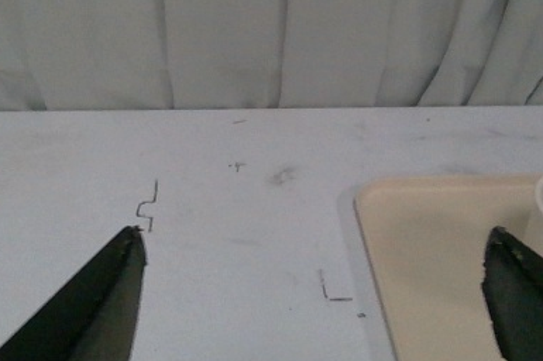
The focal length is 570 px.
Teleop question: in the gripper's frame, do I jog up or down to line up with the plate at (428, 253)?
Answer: Down.
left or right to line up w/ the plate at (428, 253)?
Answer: Right.
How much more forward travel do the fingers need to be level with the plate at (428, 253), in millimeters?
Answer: Around 253 mm.
